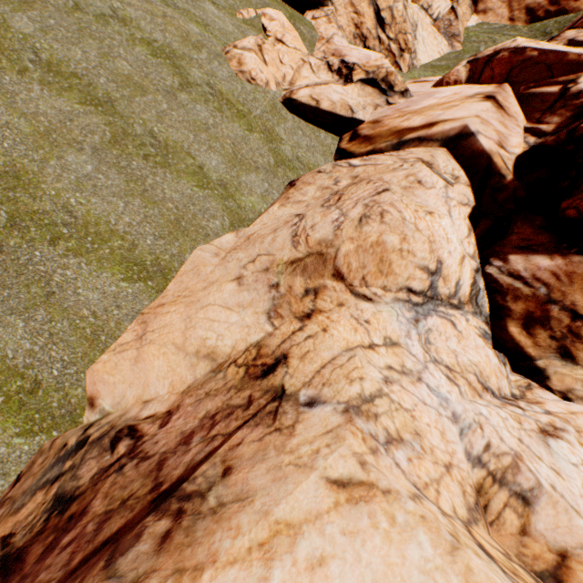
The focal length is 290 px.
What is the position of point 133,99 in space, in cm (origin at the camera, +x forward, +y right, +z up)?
(795, -431, 523)

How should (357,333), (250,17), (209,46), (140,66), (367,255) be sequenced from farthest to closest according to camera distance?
(250,17) > (209,46) > (140,66) > (367,255) > (357,333)

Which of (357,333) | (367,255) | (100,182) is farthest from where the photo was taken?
(100,182)

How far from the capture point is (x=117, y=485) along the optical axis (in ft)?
11.2

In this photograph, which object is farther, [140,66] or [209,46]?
[209,46]

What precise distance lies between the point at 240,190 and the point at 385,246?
15.6 feet

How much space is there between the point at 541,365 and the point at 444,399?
11.0 ft

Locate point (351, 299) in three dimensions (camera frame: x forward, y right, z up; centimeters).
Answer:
(559, 114, -15)

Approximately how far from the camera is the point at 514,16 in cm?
2141

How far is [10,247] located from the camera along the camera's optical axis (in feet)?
18.5

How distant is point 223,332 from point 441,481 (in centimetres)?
406

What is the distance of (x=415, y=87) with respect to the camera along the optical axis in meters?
13.8

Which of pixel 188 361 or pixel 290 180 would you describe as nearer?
pixel 188 361

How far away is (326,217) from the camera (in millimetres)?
6156

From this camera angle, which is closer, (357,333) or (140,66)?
(357,333)

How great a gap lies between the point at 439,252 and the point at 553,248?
2773 mm

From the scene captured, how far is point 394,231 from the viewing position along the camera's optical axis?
540 cm

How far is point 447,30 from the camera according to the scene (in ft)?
65.9

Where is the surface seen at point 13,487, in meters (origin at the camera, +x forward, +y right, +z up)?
(4.61, -4.40, -3.10)

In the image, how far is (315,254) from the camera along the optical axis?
5695mm

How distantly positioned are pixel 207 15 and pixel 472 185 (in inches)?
466

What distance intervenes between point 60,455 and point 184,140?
763cm

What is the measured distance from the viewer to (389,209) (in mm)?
5641
